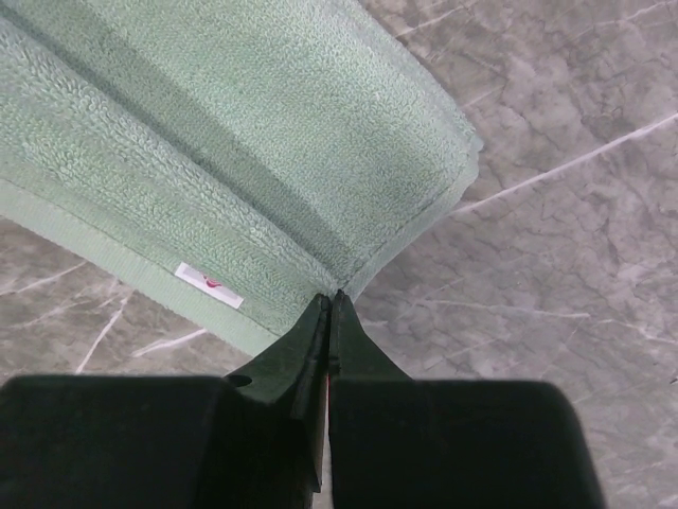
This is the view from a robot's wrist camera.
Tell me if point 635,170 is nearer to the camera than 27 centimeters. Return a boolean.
True
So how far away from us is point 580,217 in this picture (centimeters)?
18.9
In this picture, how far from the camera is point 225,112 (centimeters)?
14.7
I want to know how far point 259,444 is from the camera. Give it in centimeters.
4.7
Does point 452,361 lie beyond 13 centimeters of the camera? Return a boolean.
True
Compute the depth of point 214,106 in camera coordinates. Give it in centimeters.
14.5
